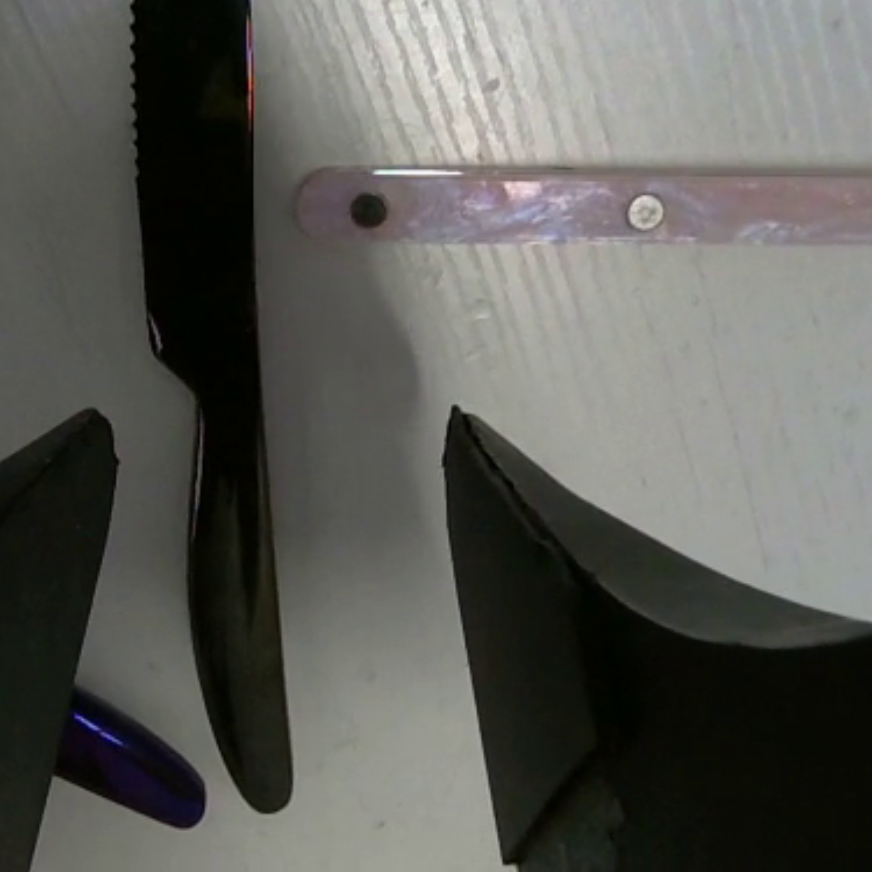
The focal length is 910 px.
Do we move right or left to line up with the pink-handled fork @ column 642, row 208?
Answer:
right
Should the end effector go left or right so it's aligned with the black knife @ column 201, row 222?
Answer:
left
Along the approach vector, what's the offset from the TCP to the black knife @ column 201, row 222?
Answer:
approx. 2.6cm
After going 1.4cm forward, am I still short of the pink-handled fork @ column 642, row 208?
Answer:
yes
